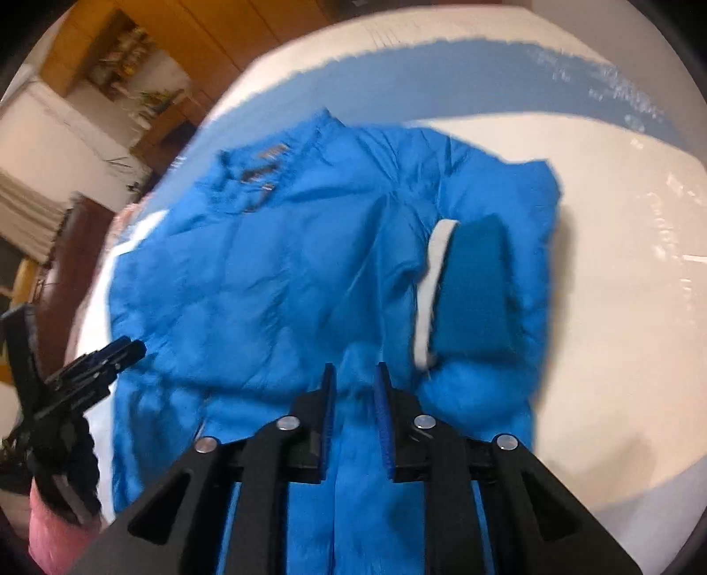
depth to pixel x=223, y=366: 189 millimeters
pixel x=410, y=472 depth (from camera): 62 millimeters
pixel x=537, y=247 depth: 109 millimeters
farther item, pixel x=360, y=490 vs pixel x=366, y=159: pixel x=366, y=159
nearest pick (pixel x=276, y=93, pixel x=422, y=229): pixel x=422, y=229
